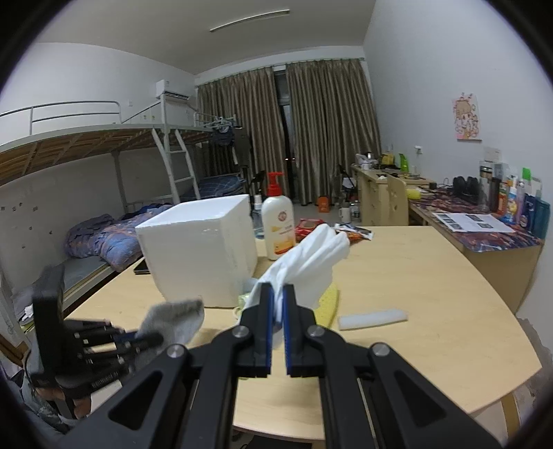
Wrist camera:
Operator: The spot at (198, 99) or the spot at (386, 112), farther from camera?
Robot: spot at (198, 99)
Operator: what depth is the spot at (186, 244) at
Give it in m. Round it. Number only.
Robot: 0.3
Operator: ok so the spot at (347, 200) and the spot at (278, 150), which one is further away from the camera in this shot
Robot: spot at (278, 150)
